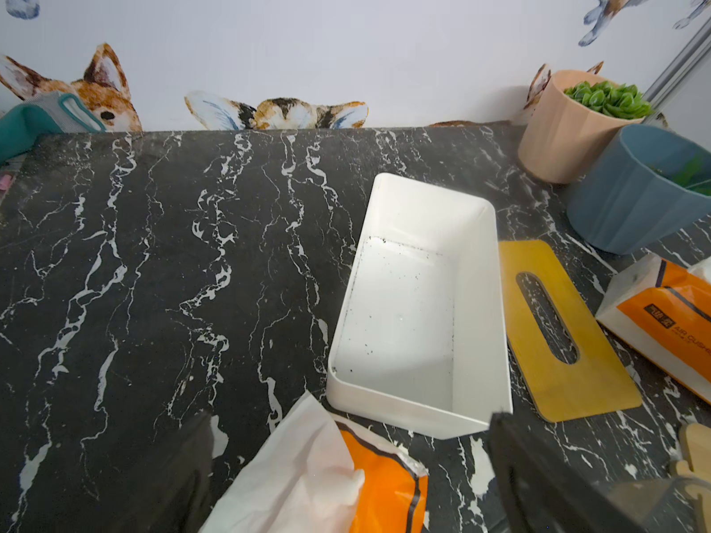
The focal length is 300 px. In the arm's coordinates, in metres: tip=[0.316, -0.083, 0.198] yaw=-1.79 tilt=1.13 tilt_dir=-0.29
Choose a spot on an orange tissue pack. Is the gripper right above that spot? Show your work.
Orange tissue pack: pixel (381, 484)
Going straight down, the gripper lands at: (327, 466)
Error right in the image ≈ 0.036 m
Error up in the image ≈ -0.008 m
Image right, in the arm's axes = (cos(yaw), sin(yaw)) = (cos(-1.79), sin(-1.79)) = (-0.217, -0.976)
Image up, in the arm's axes = (-sin(yaw), cos(yaw)) = (0.976, -0.217)
Move = error right · image right + error up · image up = 0.036 · (-0.217, -0.976) + (-0.008) · (0.976, -0.217) = (-0.016, -0.033) m
Target = tip + move = (0.316, -0.083) + (-0.016, -0.033) = (0.300, -0.116) m
Length of the move = √((-0.016)² + (-0.033)²) = 0.037 m
Lined up (within 0.02 m)? 0.037 ≥ 0.02, so no
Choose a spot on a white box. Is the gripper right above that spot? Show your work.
White box: pixel (478, 323)
Going straight down, the gripper lands at: (327, 466)
Error right in the image ≈ 0.133 m
Error up in the image ≈ 0.105 m
Image right, in the arm's axes = (cos(yaw), sin(yaw)) = (cos(-1.79), sin(-1.79)) = (-0.217, -0.976)
Image up, in the arm's axes = (-sin(yaw), cos(yaw)) = (0.976, -0.217)
Move = error right · image right + error up · image up = 0.133 · (-0.217, -0.976) + 0.105 · (0.976, -0.217) = (0.074, -0.153) m
Target = tip + move = (0.316, -0.083) + (0.074, -0.153) = (0.390, -0.236) m
Length of the move = √(0.074² + (-0.153)²) = 0.170 m
Lined up (within 0.02 m)? 0.170 ≥ 0.02, so no
